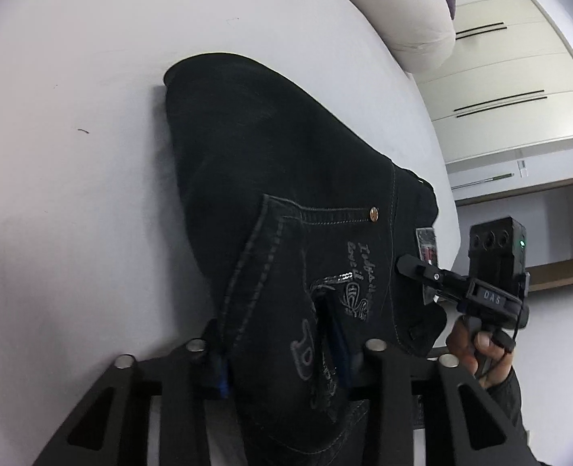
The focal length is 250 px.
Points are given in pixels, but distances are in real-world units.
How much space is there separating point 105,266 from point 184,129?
65mm

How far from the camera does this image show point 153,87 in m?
0.10

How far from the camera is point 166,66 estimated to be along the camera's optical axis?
0.356ft

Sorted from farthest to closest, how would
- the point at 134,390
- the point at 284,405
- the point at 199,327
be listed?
the point at 199,327 → the point at 284,405 → the point at 134,390

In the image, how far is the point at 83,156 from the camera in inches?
2.96

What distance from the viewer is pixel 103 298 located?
7.5cm

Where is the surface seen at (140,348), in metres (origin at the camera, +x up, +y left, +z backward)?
(-0.047, 0.060, -0.081)

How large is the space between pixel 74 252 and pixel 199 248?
0.173 feet

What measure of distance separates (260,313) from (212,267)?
2.3cm

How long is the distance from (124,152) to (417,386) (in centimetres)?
14.5

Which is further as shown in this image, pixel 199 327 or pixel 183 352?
pixel 199 327

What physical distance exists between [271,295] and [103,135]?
0.10 m

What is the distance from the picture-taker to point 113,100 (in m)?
0.09

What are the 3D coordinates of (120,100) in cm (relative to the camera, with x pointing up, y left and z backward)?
(6.5, 8.0, -8.9)

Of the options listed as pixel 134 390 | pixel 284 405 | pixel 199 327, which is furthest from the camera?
pixel 199 327

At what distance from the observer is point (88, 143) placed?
0.08 m

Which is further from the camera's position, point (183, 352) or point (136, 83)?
point (136, 83)

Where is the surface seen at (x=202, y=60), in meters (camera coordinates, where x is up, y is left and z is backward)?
(0.088, 0.042, -0.099)

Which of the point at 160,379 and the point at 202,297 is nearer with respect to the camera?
the point at 160,379

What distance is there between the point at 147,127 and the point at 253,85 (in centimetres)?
5.7

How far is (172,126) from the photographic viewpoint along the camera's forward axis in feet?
0.31

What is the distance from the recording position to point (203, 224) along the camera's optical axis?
88mm

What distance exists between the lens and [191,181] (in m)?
0.09
